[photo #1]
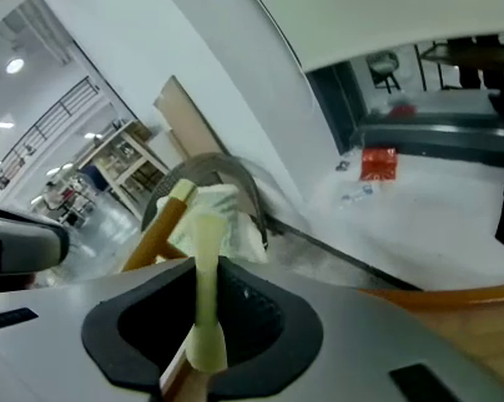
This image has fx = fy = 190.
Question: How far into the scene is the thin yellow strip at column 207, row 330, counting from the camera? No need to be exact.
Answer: Maybe 10 centimetres.

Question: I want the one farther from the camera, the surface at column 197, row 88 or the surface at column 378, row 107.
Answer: The surface at column 378, row 107 is farther.

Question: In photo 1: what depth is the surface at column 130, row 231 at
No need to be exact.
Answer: 161 centimetres.

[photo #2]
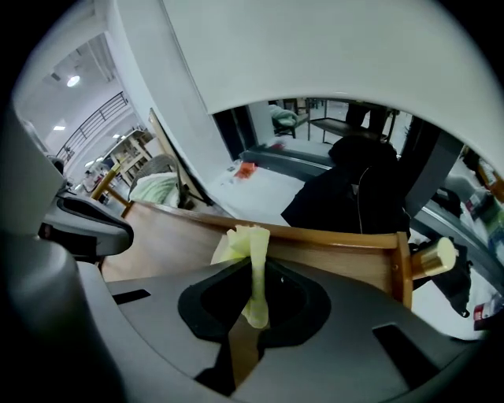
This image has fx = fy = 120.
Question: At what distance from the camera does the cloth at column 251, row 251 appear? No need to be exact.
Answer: 10 centimetres or so.

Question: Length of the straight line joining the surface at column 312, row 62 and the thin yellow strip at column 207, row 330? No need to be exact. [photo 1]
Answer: I get 59 centimetres.

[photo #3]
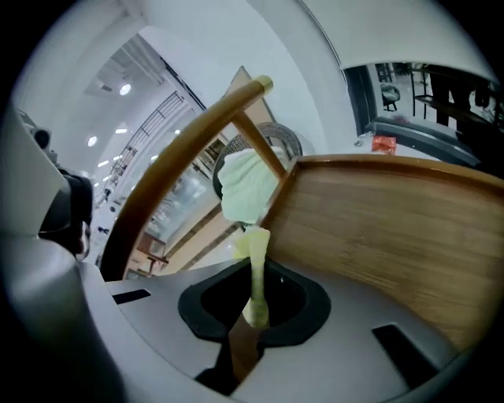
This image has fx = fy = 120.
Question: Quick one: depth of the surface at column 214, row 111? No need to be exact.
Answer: The surface at column 214, row 111 sits about 10 centimetres away.

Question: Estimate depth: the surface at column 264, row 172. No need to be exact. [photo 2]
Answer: Around 67 centimetres.

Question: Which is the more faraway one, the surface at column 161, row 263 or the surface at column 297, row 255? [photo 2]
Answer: It's the surface at column 161, row 263.

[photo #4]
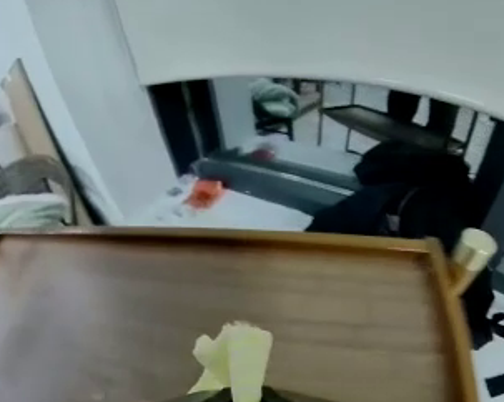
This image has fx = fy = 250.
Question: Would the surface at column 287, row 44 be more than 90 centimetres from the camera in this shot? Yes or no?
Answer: no

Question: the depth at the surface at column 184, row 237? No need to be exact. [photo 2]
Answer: Estimated at 15 centimetres.

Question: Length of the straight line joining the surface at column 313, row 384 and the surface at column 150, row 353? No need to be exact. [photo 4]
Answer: Roughly 13 centimetres.

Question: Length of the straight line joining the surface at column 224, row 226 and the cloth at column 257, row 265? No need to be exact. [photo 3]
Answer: I get 114 centimetres.

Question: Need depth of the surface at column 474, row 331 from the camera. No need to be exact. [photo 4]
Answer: Looks like 34 centimetres.

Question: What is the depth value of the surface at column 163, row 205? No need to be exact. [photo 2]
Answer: It's 19 centimetres away.

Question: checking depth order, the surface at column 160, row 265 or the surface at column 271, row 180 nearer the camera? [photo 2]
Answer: The surface at column 160, row 265 is the nearer one.

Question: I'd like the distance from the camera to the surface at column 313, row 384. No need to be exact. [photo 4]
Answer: It's roughly 13 centimetres from the lens.

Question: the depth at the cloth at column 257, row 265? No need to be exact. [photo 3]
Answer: Somewhere near 9 centimetres.

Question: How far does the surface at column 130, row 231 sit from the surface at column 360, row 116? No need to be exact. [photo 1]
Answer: Roughly 197 centimetres in a straight line.

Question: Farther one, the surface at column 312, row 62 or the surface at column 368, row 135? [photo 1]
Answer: Looks like the surface at column 368, row 135.

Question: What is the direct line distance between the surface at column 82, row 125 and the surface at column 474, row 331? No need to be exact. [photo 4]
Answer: Somewhere around 102 centimetres.

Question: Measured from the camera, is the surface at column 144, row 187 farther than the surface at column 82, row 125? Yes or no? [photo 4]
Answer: yes

